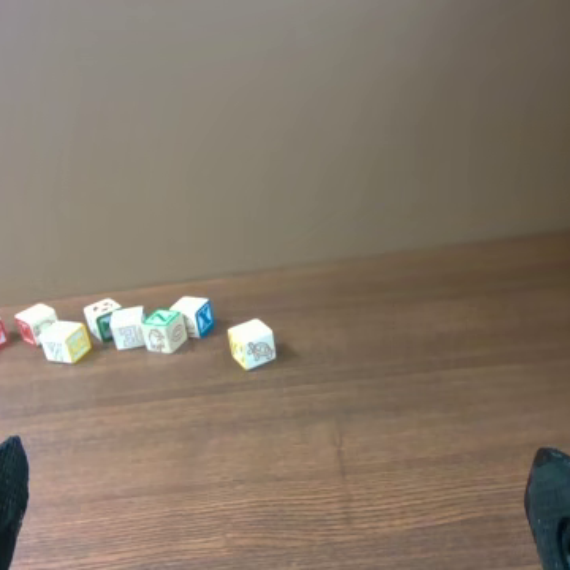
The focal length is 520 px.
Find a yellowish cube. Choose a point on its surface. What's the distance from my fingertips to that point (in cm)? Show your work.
Where the fingertips would meet: at (277, 472), depth: about 9.5 cm
Yellowish cube: at (250, 344), depth: about 44.6 cm
Forward = object depth - fingertip depth = 44.6 - 9.5 = 35.1 cm
Right of the fingertips: about -2.4 cm
Down from the fingertips: about 1.7 cm
Total distance = sqrt(forward^2 + right^2 + down^2) = sqrt(35.1^2 + (-2.4)^2 + 1.7^2) = 35.2 cm
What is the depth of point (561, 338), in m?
0.443
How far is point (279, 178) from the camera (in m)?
0.596
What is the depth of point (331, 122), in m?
0.575
